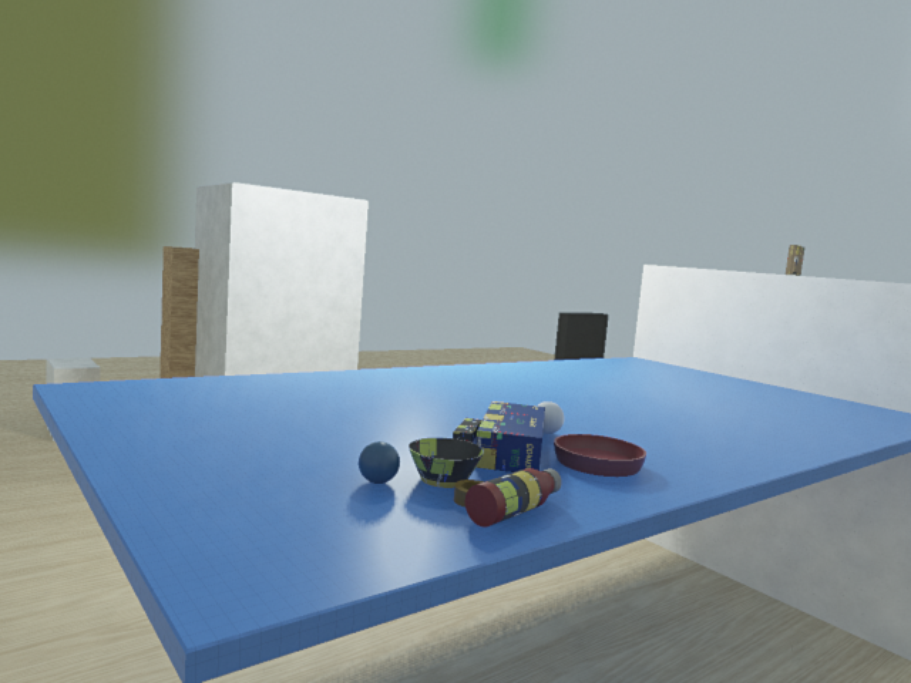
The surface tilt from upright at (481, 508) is 0°.
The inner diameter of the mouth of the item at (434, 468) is 10 centimetres.
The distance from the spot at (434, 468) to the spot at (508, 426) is 18 centimetres.
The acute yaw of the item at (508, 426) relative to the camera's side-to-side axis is 81°.
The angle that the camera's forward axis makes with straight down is 83°.
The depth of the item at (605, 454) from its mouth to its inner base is 2 centimetres.
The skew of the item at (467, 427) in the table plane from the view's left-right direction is 78°.
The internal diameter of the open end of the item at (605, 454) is 13 centimetres.
